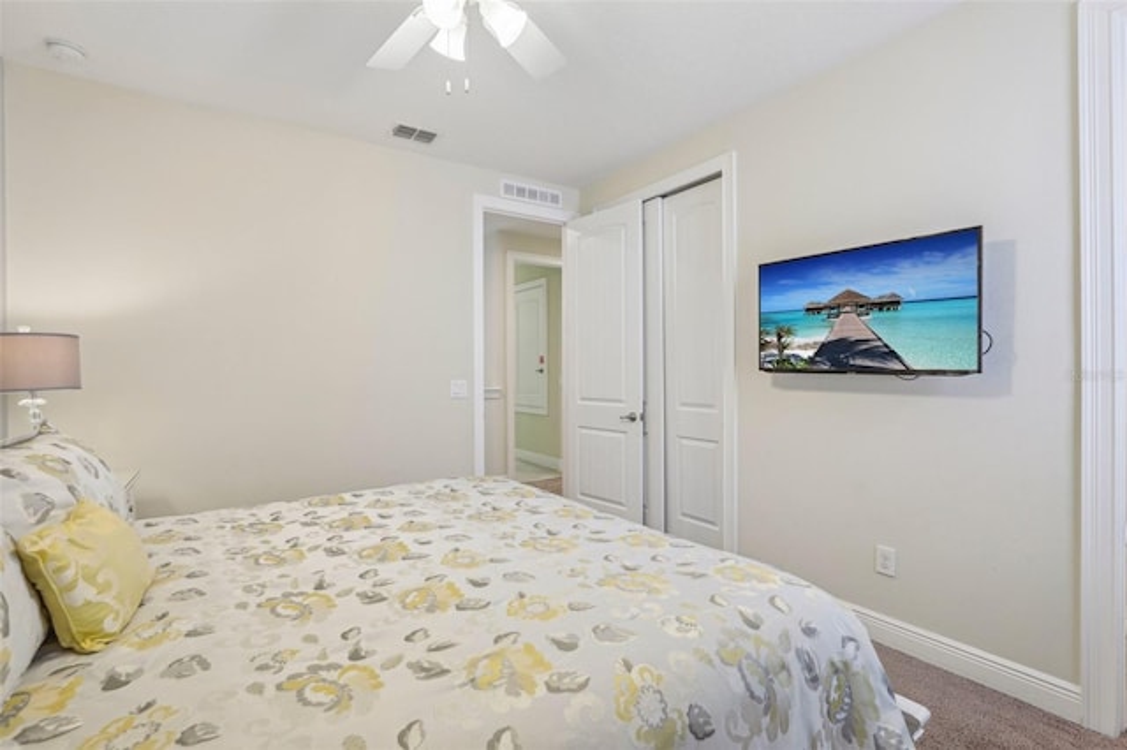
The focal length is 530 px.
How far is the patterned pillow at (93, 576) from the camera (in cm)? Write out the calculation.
Opposite edges: (62, 515), (121, 634)
Actual size ≈ 26.2 cm
Size in the image = √((121 - 62)² + (634 - 515)²) = 133 px
Depth = focal length × actual size / size in the image = 530 × 26.2 / 133 = 104.4 cm
